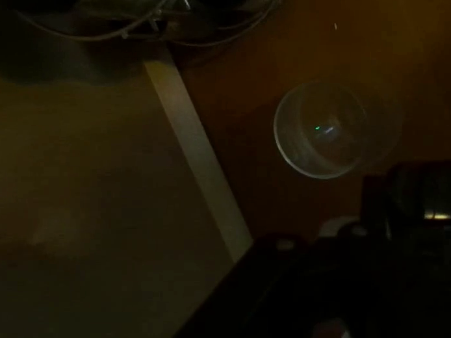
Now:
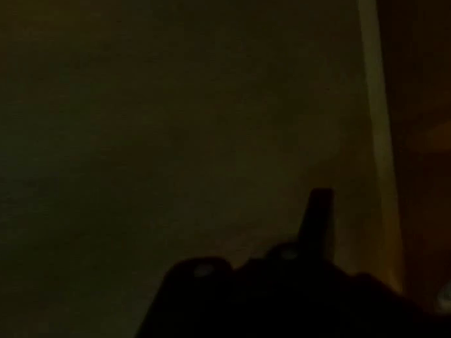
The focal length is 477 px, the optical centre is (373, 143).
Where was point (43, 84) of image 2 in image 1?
out of view
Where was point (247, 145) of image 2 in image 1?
out of view
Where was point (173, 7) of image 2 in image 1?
out of view
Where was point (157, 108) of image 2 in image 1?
out of view
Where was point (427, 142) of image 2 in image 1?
hidden
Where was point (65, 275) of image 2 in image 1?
out of view
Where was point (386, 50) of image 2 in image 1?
[252, 218]
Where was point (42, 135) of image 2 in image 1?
out of view
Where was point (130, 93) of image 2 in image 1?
out of view
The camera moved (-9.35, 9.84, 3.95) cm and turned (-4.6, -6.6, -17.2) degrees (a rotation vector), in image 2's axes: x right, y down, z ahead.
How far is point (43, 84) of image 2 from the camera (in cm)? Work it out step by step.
Match in image 1: out of view, so can't triangulate
Depth ~ 19.1 cm
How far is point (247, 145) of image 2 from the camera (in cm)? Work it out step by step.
Match in image 1: out of view, so can't triangulate
Depth ~ 29.3 cm
